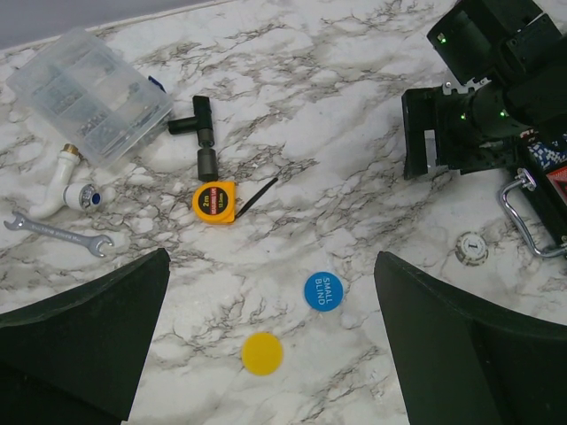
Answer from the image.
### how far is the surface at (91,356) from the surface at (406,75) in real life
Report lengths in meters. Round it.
0.58 m

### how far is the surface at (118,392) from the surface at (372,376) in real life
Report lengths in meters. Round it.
0.38 m

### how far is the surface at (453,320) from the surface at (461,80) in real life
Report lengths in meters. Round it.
0.30 m

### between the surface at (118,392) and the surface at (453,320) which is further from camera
the surface at (118,392)

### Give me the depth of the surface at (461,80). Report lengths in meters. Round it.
0.31 m

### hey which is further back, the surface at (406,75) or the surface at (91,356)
the surface at (406,75)

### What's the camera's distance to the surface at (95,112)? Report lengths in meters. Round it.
0.48 m

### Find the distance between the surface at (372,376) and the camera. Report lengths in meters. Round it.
0.42 m

